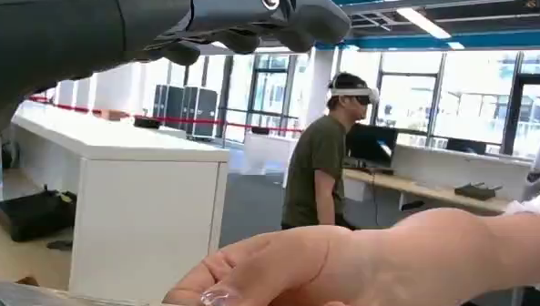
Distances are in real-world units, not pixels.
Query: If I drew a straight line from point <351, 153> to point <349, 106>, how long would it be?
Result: ~0.7 metres
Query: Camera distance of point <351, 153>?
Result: ~2.5 metres
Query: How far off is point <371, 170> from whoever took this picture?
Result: ~2.4 metres
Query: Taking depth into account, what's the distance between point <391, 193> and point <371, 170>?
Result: ~0.2 metres
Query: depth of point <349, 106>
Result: ~1.9 metres
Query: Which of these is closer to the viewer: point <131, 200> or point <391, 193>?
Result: Point <131, 200>
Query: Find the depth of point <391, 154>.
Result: ~2.4 metres
